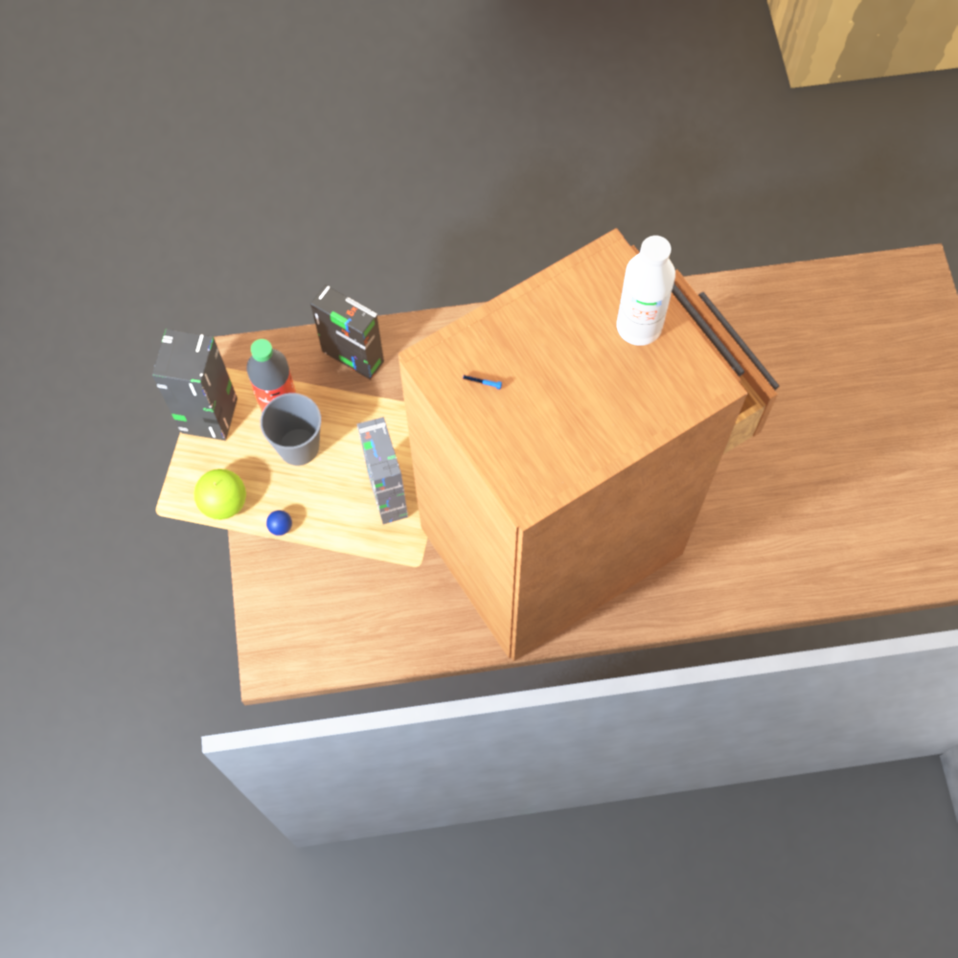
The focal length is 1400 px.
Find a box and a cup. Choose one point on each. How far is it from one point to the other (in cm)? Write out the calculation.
Box: at (348, 331), depth ≈ 210.1 cm
Cup: at (292, 427), depth ≈ 217.9 cm
Gap in the image plane ≈ 16.9 cm
Depth gap = 217.9 - 210.1 = 7.8 cm
Distance = √(gap in the image plane² + depth gap²) = √(16.9² + 7.8²) = 18.6 cm
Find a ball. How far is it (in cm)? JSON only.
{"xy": [279, 522], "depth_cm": 209.1}
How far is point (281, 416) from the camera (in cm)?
214.0
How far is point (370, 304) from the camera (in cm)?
296.8
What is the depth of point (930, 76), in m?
3.178
